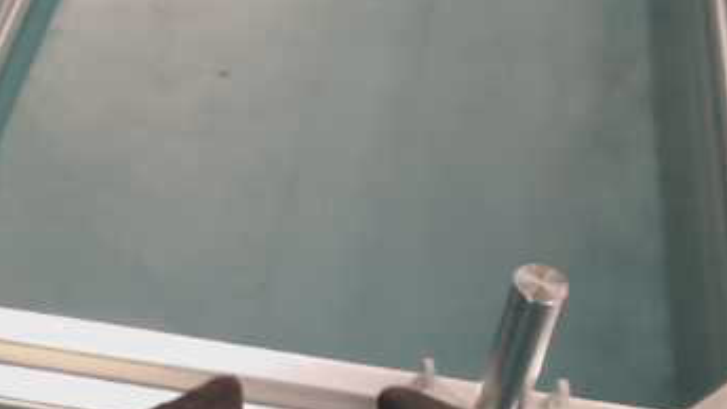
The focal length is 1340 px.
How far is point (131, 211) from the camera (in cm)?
40.4
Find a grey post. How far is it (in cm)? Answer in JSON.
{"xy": [536, 302], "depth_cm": 28.5}
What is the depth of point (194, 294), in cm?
38.4
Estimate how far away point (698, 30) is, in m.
0.49
